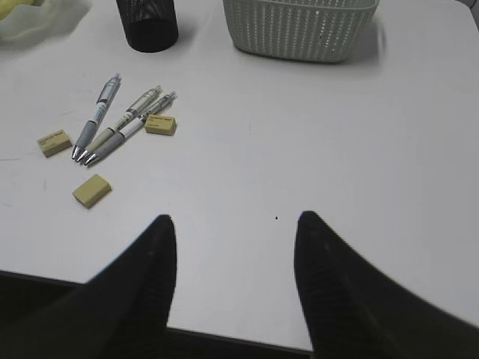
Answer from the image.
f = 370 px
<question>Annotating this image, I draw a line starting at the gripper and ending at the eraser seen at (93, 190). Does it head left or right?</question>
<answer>left</answer>
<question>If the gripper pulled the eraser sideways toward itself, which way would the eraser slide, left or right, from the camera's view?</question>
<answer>right</answer>
